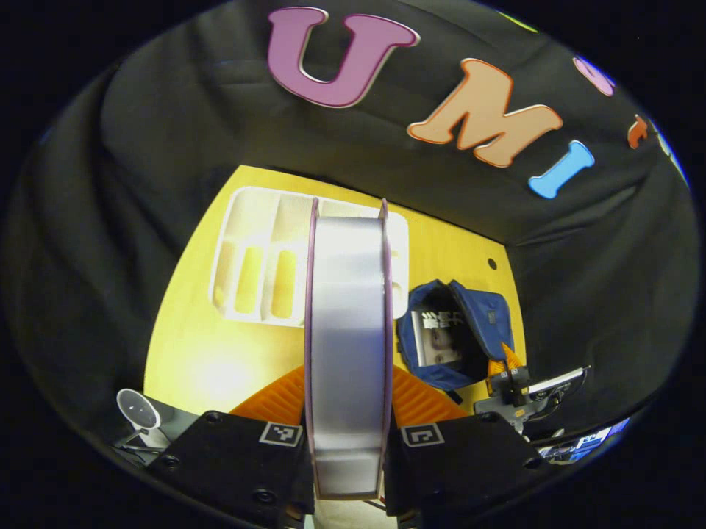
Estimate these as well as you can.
[INFO] shallower of the shelf at [262, 257] and the desk at [197, 352]: desk
[INFO] shallower of pixel [321, 240] and the bag at [462, 335]: pixel [321, 240]
[INFO] shallower of pixel [207, 149] and pixel [281, 415]: pixel [281, 415]
[INFO] shallower of pixel [356, 198] and pixel [437, 219]: pixel [356, 198]
[INFO] shallower of pixel [415, 109] and pixel [464, 222]: pixel [415, 109]
